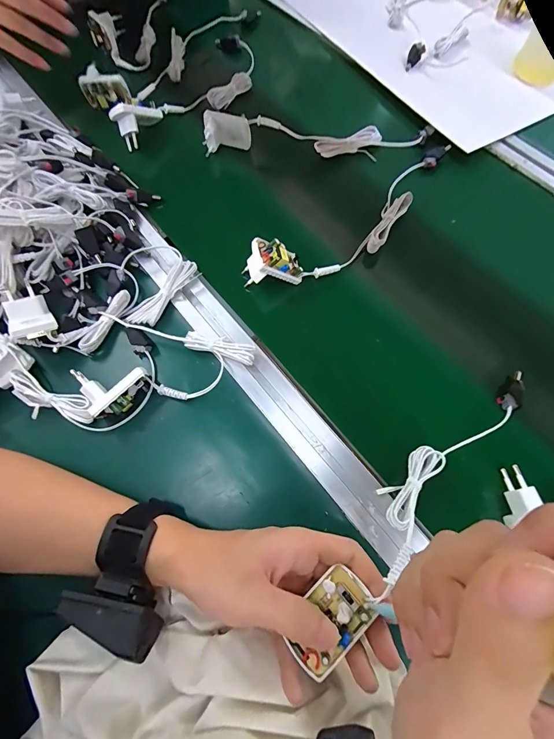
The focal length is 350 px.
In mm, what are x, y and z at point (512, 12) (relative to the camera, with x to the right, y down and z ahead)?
(373, -566, 558)

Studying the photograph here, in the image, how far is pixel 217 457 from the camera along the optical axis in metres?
0.330

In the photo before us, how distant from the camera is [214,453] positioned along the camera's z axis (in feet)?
1.086

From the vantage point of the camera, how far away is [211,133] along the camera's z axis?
45.5 cm

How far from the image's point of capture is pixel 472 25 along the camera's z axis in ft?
1.815

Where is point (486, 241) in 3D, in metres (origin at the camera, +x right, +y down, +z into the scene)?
(0.270, -0.166, 0.455)

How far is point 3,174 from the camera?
35.3 cm

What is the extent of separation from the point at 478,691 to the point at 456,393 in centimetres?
45.1

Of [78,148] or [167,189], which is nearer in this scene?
[78,148]

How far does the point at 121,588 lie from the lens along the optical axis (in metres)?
0.243

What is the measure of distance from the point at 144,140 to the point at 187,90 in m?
0.152

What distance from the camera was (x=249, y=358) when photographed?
0.334 meters

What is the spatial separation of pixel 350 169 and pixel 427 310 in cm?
22.0

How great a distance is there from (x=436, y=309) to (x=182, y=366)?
345mm

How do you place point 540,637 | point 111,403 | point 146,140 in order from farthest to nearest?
1. point 146,140
2. point 111,403
3. point 540,637

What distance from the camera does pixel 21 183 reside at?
1.207ft

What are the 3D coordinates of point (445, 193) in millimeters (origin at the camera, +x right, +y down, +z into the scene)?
(218, -227, 454)

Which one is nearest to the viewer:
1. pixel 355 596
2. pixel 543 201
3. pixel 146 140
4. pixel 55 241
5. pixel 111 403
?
pixel 355 596

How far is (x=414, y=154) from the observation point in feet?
1.531

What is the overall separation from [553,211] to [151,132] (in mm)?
534

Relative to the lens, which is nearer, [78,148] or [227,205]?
[78,148]

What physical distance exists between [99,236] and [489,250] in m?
0.480

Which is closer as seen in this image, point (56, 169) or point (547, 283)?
point (56, 169)
